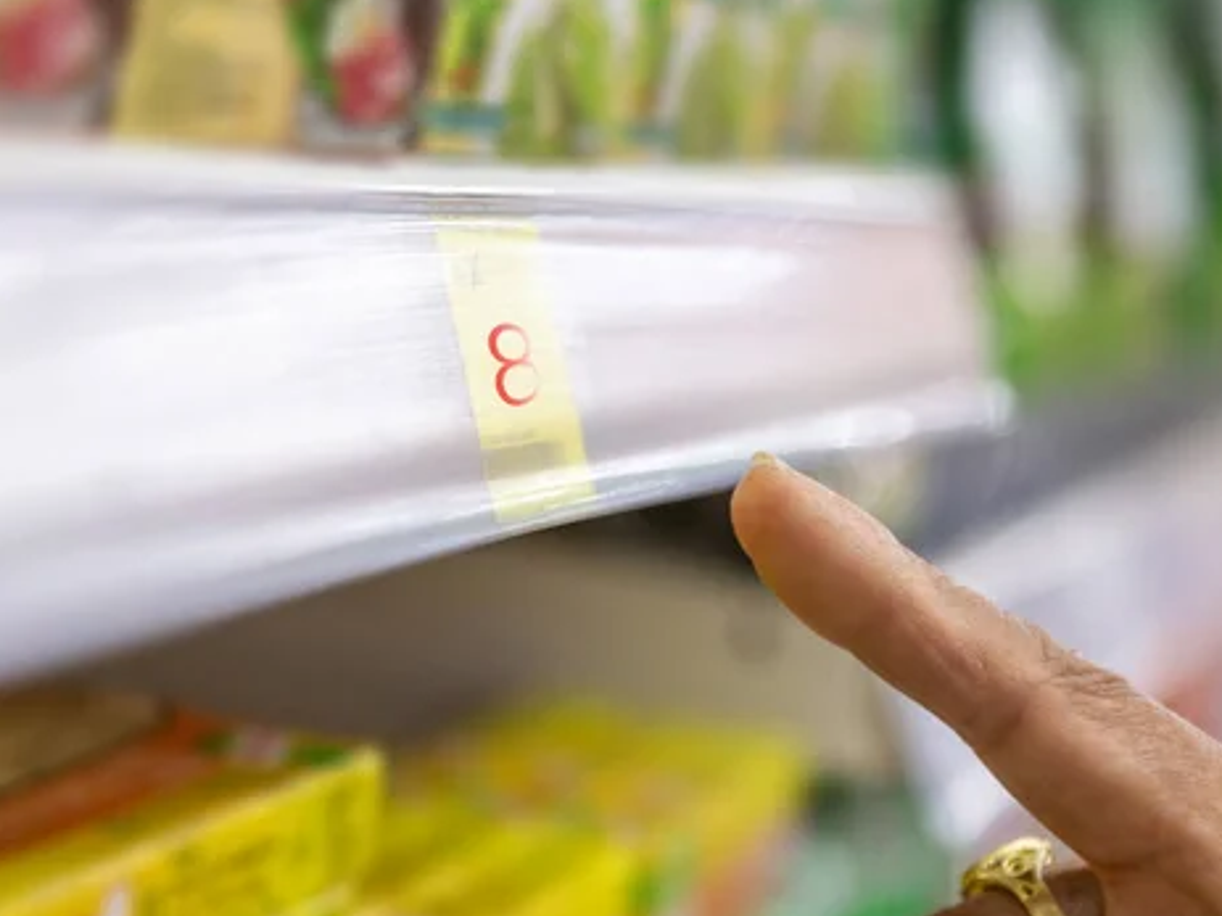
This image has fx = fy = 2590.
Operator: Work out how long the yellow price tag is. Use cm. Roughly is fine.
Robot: 4 cm
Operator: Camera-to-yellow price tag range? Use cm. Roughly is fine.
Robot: 38 cm
